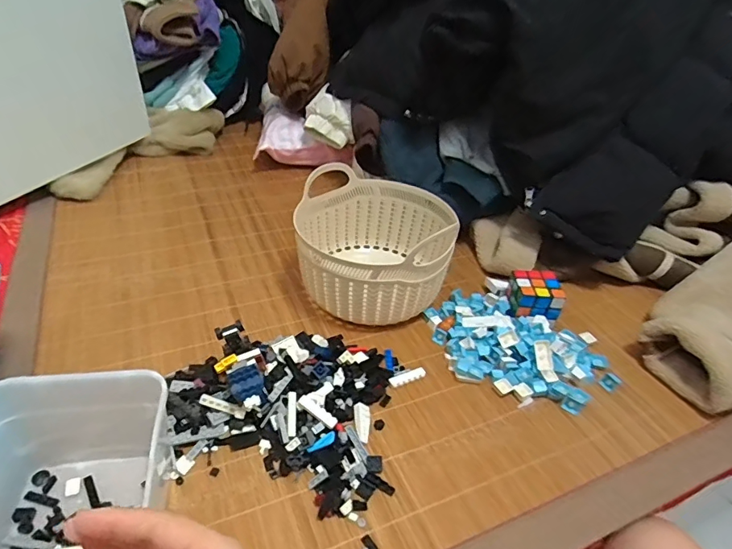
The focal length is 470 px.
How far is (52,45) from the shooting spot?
771mm

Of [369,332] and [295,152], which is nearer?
[369,332]

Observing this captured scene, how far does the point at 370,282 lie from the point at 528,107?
1.165 ft

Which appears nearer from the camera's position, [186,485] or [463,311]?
[186,485]

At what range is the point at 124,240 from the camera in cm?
77.8

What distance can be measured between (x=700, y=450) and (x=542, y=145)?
1.439 ft

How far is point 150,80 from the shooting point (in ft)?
3.20

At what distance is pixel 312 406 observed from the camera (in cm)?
51.3

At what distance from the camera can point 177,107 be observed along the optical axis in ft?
3.38

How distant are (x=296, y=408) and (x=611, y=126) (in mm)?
606

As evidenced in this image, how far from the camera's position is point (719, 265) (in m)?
0.71

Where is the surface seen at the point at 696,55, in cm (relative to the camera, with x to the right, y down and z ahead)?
(50.4, -33.4, 72.7)

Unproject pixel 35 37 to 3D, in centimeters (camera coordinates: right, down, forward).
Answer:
(-53.9, -38.7, 74.3)

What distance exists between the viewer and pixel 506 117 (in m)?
0.69

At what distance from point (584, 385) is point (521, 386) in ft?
0.27

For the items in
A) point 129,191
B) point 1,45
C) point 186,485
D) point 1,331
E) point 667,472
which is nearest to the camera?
point 186,485

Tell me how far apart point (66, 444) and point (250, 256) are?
0.38 metres

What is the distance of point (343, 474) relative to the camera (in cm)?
46.9

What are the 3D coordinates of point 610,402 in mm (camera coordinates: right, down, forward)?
(296, 156, 573)

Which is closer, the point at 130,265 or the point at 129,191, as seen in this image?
the point at 130,265

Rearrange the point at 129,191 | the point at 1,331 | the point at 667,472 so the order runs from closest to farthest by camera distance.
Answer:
the point at 667,472
the point at 1,331
the point at 129,191

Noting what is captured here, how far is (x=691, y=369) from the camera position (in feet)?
1.89

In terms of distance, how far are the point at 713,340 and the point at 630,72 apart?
0.43 m
